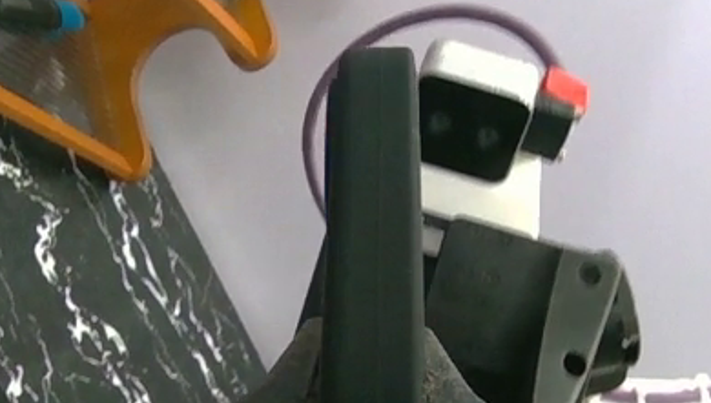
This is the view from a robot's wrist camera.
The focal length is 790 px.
Could you check which is nearer to the camera, the surface at x=112, y=321 or the surface at x=606, y=258? -> the surface at x=606, y=258
Camera-to-surface at x=582, y=321 range? -> 10.0 inches
Distance of the surface at x=598, y=24 from the lens? -> 28.5 inches
Is it the case that the surface at x=236, y=303 lies farther from the camera than the surface at x=367, y=385? Write 1 for yes and 0 for no. -> 1
What's the depth of the surface at x=522, y=163 in this frame? -> 11.7 inches
What is the Euclidean distance between the surface at x=582, y=321 and the surface at x=606, y=258? -> 1.1 inches
